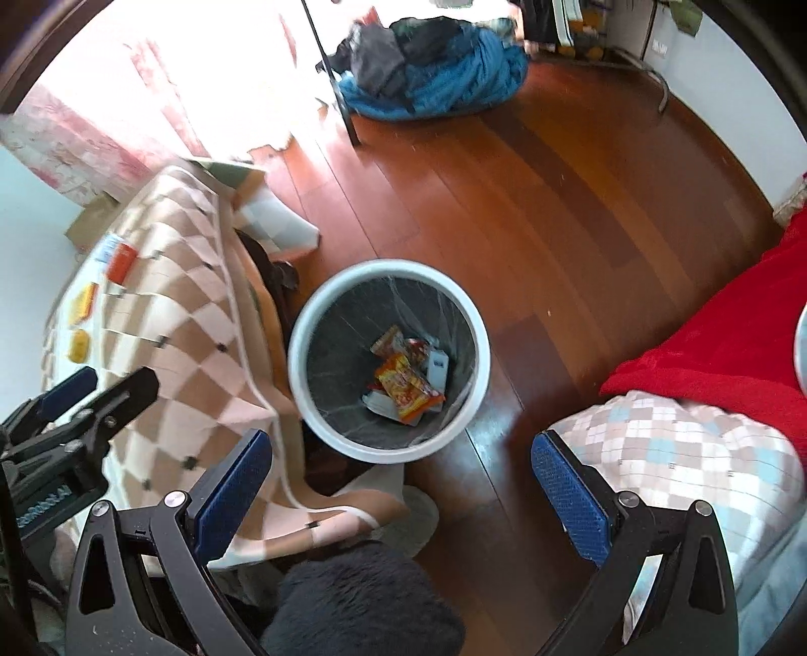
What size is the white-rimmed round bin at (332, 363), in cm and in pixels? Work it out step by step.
Real size ≈ 24.9 cm
Opposite edges: (389, 260), (389, 463)
Apparent size = 463 - 260 = 203 px
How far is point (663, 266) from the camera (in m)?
0.575
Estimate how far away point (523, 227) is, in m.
0.663
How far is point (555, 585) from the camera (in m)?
0.470
